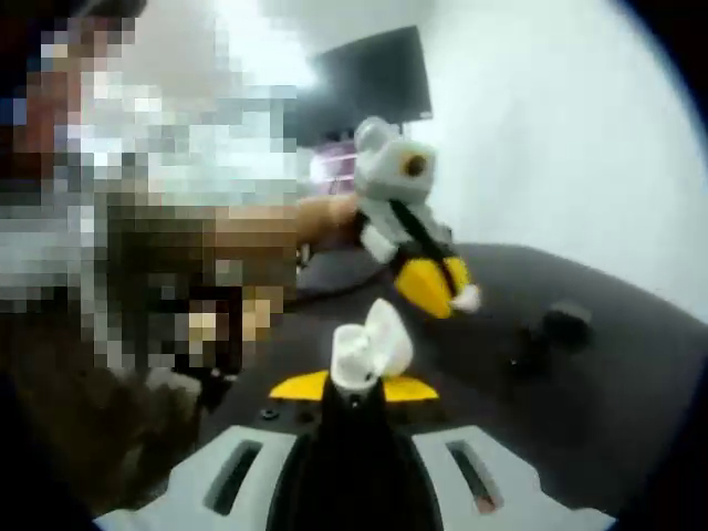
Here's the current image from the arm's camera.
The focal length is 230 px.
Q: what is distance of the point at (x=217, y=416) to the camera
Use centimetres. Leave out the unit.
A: 9.7
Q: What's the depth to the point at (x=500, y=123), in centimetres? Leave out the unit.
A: 61.4
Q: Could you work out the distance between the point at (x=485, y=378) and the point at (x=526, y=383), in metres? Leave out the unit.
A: 0.031
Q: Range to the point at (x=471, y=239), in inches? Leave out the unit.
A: 40.2
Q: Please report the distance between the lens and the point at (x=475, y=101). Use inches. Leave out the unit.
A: 27.4
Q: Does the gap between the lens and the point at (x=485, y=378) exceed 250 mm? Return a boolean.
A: false
